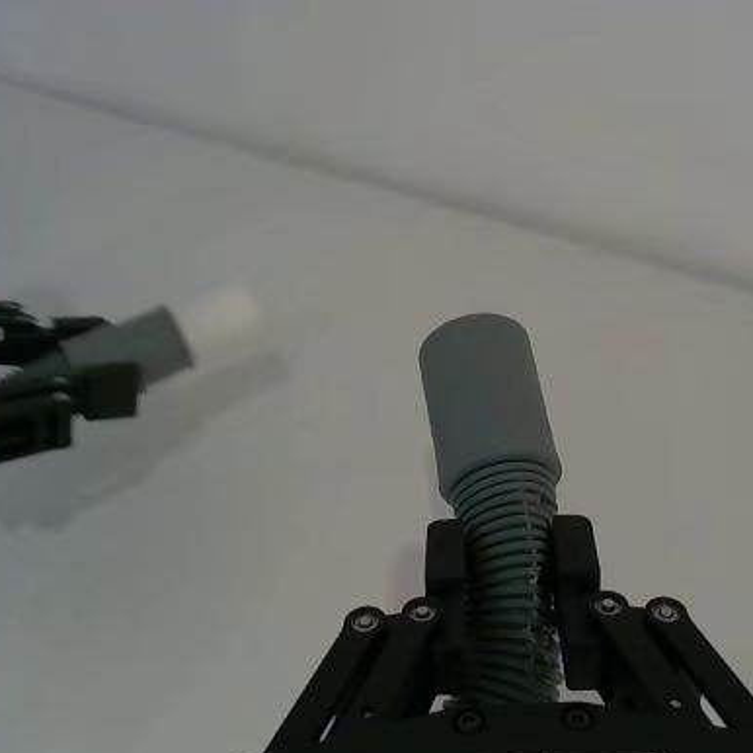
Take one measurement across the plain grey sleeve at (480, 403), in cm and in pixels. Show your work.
Actual size ≈ 2.9 cm
Endpoints: (429, 413), (542, 393)
Size in the image = √((542 - 429)² + (413 - 393)²) = 115 px
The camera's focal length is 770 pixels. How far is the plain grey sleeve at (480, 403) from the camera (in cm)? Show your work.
Distance = focal length · actual size / size in the image = 770 · 2.9 / 115 = 19.4 cm
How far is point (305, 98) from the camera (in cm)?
48.1
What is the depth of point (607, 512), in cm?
30.6
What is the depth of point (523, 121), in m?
0.431
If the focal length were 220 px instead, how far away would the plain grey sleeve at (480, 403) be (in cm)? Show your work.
Distance = focal length · actual size / size in the image = 220 · 2.9 / 115 = 5.5 cm
